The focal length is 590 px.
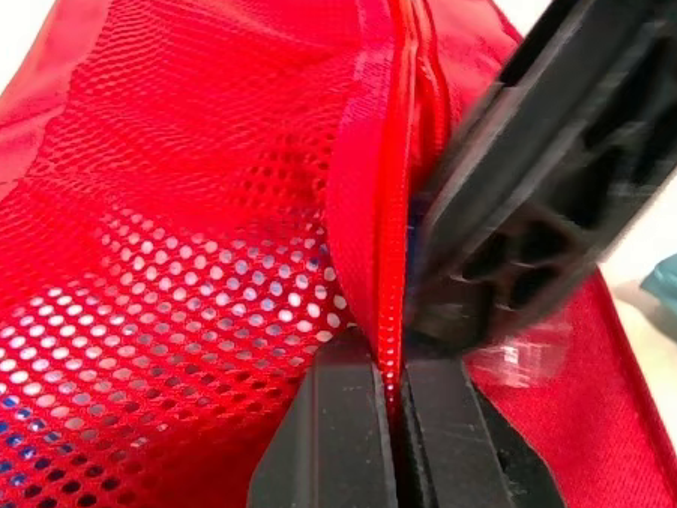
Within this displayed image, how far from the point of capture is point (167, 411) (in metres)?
0.100

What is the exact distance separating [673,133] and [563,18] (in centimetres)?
2.5

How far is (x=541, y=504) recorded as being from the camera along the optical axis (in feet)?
0.193

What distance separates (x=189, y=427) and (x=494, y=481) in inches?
2.17

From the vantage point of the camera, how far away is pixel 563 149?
3.47 inches

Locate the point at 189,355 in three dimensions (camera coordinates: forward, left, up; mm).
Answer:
(108, 28, -19)

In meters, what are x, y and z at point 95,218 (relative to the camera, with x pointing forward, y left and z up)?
(0.133, 0.056, 0.008)

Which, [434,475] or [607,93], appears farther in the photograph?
[607,93]

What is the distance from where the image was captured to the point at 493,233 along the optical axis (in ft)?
0.301

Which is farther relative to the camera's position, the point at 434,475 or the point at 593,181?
the point at 593,181

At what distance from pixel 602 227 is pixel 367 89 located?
51 millimetres

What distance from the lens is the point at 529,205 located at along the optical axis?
0.295 ft

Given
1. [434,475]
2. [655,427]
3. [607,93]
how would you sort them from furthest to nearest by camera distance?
[655,427] → [607,93] → [434,475]

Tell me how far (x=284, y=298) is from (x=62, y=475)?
49mm

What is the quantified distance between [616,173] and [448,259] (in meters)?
0.028

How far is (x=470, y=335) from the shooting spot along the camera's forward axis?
0.338 ft

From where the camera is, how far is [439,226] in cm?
9.4

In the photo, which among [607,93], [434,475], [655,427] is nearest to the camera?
[434,475]

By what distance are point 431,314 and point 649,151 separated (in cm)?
4.2

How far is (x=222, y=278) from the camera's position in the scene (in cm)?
12.0

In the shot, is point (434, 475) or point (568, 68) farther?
point (568, 68)

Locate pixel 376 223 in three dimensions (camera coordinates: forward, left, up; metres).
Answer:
(0.098, -0.006, 0.005)

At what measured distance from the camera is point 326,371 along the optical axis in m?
0.074
